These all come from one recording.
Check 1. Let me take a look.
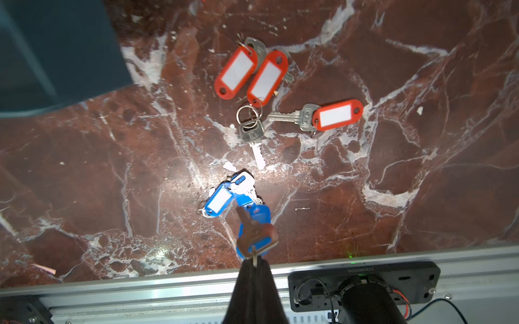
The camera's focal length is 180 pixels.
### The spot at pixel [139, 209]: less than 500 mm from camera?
Yes.

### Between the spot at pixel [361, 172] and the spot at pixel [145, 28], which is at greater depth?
Looks like the spot at pixel [361, 172].

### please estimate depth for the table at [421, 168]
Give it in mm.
Close to 201 mm.

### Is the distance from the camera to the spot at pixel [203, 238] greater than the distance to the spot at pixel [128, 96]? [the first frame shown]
Yes.

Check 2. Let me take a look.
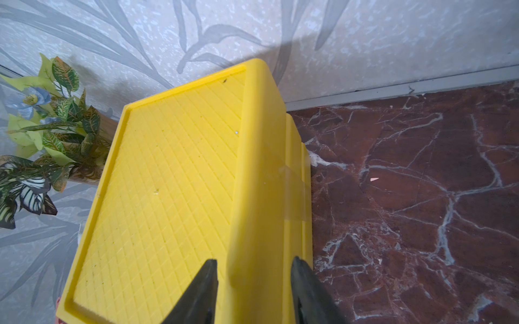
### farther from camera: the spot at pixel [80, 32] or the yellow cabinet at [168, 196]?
The spot at pixel [80, 32] is further.

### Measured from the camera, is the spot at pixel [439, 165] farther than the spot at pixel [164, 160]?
Yes.

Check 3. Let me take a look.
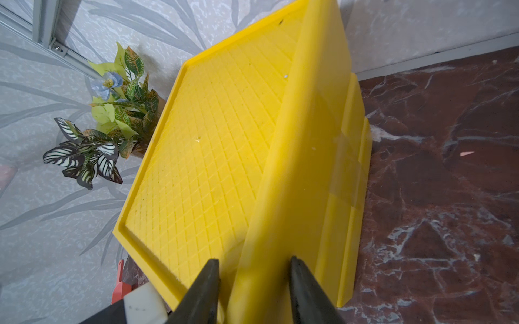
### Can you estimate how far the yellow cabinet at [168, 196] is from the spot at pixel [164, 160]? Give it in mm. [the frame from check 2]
Close to 35 mm.

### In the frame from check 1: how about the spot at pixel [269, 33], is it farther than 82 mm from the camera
Yes.

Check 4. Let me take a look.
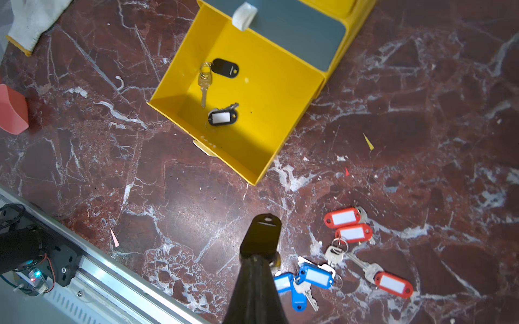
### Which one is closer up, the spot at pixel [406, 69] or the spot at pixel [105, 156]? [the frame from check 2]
the spot at pixel [406, 69]

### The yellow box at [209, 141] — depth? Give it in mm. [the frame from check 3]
It's about 153 mm away.

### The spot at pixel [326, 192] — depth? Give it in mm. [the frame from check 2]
That's 305 mm.

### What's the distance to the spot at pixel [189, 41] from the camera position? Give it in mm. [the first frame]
Close to 163 mm.

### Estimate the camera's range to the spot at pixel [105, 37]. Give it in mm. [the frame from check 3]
Its depth is about 448 mm.

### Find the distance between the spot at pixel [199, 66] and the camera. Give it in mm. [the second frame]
Close to 369 mm.

